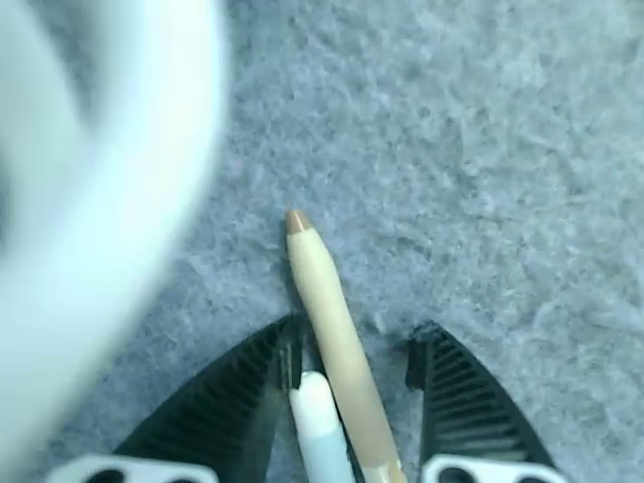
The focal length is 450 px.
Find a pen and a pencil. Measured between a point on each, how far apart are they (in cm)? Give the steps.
Pen: at (320, 428), depth ~ 11.8 cm
Pencil: at (327, 292), depth ~ 11.5 cm
Offset in the image plane ~ 3.6 cm
Depth offset = 11.8 - 11.5 = 0.3 cm
Straight-line distance = sqrt(offset in the image plane**2 + depth offset**2) = sqrt(3.6**2 + 0.3**2) = 3.6 cm
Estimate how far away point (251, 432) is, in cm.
8.7
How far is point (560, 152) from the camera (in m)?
0.116
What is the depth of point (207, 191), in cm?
12.0
